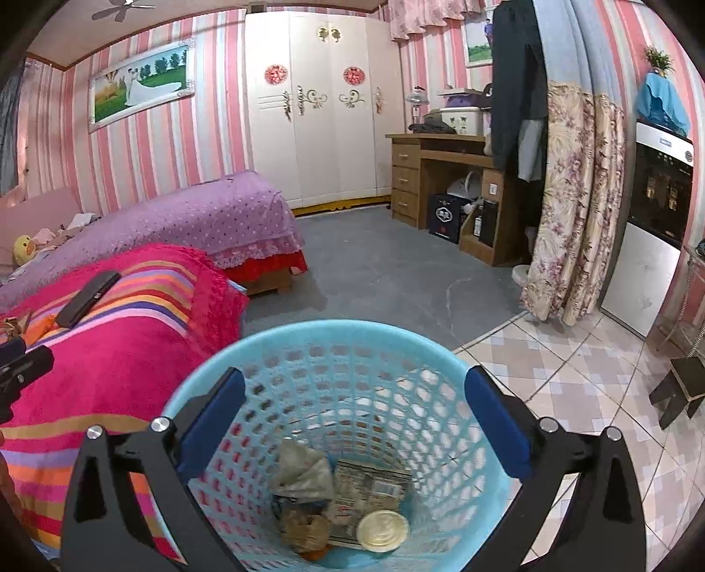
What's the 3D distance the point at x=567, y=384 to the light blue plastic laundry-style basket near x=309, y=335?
36.4 in

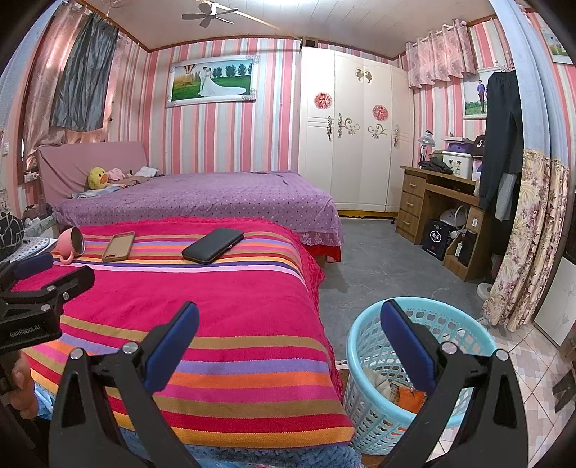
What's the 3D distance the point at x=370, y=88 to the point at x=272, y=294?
113.2 in

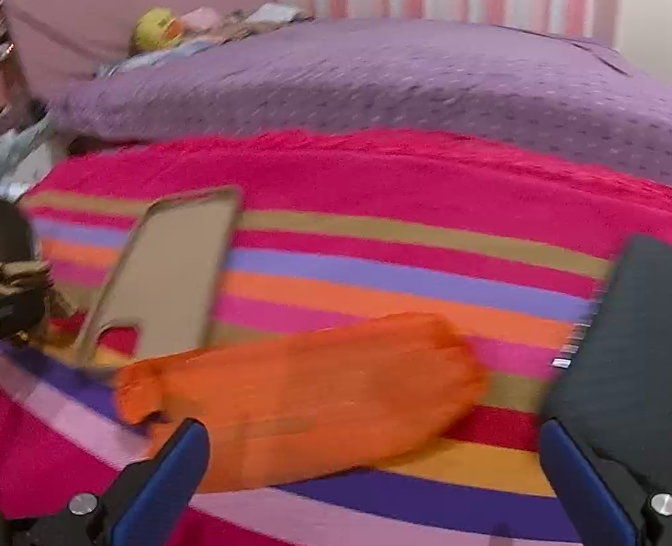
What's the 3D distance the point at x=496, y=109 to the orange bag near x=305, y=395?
29.5 in

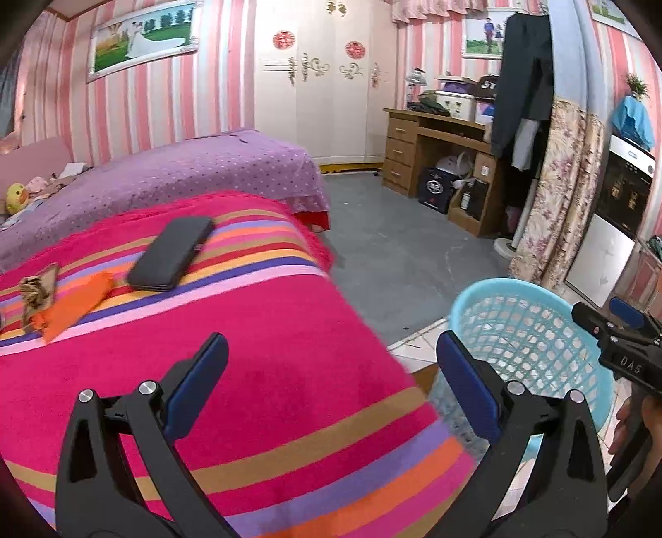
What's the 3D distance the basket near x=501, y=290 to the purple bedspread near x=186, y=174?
40.4 in

